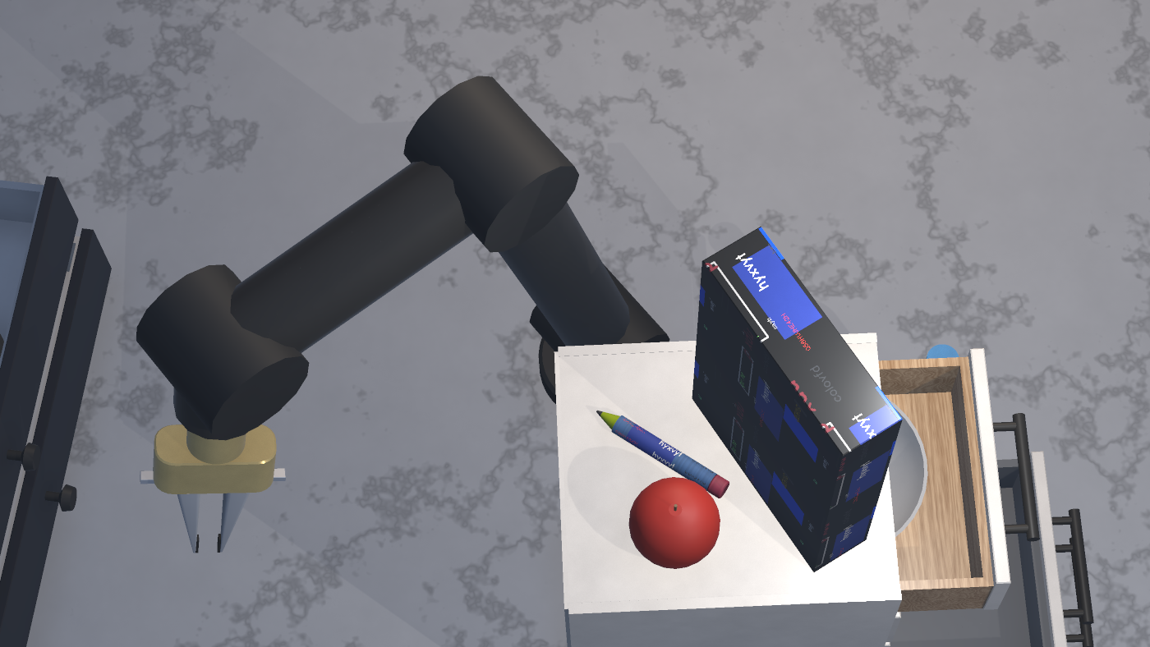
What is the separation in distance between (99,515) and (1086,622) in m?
1.00

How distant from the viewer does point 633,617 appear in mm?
2005

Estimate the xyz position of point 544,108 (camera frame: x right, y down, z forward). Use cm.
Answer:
(-3.4, -23.8, 269.4)

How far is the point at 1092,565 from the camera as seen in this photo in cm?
247.8

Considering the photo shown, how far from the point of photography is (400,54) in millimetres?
2724

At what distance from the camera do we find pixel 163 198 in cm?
265.9

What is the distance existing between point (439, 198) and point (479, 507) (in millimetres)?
638

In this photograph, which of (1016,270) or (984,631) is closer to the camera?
(984,631)

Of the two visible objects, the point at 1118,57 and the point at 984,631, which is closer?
the point at 984,631

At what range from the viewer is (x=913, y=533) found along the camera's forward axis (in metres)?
2.10

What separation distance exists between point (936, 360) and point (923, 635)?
1.209 ft

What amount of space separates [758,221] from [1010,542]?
0.47 meters

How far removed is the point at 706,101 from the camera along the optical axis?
106.06 inches

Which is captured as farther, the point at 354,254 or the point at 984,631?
the point at 984,631

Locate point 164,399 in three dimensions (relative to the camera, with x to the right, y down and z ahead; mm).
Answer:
(-434, 80, 2567)

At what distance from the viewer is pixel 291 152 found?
8.788 feet

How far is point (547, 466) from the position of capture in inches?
99.62
